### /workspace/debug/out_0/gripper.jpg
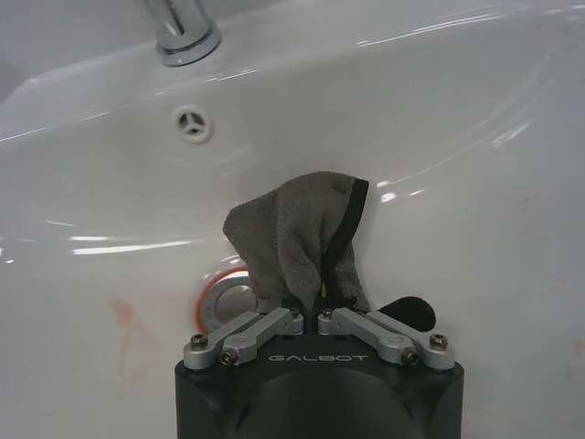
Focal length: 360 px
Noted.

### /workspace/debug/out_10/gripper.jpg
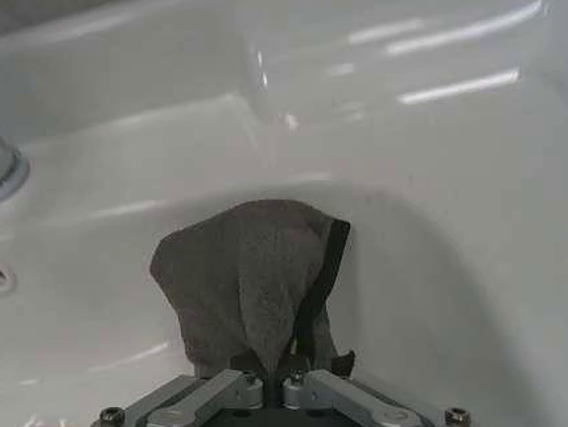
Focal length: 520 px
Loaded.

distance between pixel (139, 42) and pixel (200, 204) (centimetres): 10.7
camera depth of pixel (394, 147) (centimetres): 27.4
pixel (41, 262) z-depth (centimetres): 28.8
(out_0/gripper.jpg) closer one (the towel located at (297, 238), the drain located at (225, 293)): towel
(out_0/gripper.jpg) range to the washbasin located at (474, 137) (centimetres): 23.4
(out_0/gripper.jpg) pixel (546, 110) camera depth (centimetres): 21.4
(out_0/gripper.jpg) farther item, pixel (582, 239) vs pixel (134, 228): pixel (134, 228)
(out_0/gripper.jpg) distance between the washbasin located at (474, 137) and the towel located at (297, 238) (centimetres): 14.0
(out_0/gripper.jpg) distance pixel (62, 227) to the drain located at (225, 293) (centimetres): 15.7
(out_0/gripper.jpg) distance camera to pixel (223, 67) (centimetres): 23.7
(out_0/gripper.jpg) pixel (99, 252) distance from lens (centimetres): 30.5
